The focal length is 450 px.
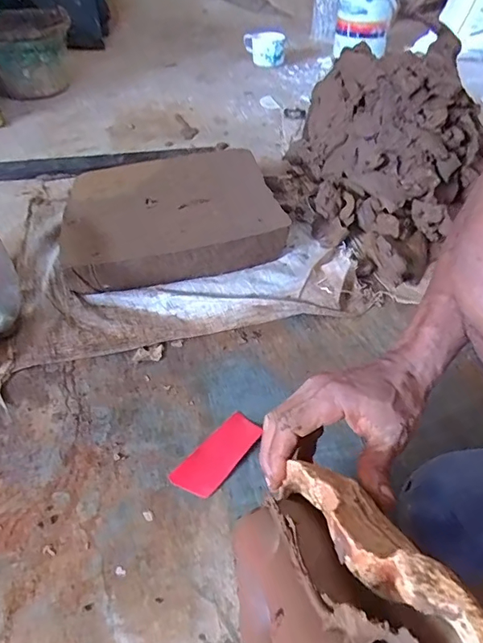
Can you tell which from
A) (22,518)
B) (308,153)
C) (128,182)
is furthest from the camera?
(308,153)

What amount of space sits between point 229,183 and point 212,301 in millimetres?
240

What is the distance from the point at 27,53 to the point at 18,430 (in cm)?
102.2

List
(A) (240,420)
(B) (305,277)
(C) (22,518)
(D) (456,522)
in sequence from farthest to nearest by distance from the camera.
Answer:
(B) (305,277), (A) (240,420), (C) (22,518), (D) (456,522)

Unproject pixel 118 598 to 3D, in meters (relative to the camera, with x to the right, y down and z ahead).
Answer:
(-0.111, 0.251, 0.406)

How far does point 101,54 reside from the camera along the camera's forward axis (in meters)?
1.420

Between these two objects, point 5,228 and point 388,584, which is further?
point 5,228

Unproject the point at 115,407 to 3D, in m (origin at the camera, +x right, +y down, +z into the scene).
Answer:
(-0.153, 0.104, 0.543)

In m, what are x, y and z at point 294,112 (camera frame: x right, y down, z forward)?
(0.126, -0.500, 1.070)

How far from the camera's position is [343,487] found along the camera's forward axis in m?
0.282

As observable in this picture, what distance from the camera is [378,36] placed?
4.473 feet

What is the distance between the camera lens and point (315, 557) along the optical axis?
249 millimetres

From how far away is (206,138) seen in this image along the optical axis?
100.3 cm

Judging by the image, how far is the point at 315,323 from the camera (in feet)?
2.112

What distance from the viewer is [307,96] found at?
3.941 ft

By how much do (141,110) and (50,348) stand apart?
793 millimetres

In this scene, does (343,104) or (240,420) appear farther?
(343,104)

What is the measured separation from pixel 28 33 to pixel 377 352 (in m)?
1.133

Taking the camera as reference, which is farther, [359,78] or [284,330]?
[359,78]

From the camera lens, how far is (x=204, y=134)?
1.015 m

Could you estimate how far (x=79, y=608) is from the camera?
0.400 meters

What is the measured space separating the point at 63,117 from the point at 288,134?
1.881 feet

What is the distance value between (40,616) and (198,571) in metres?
0.142
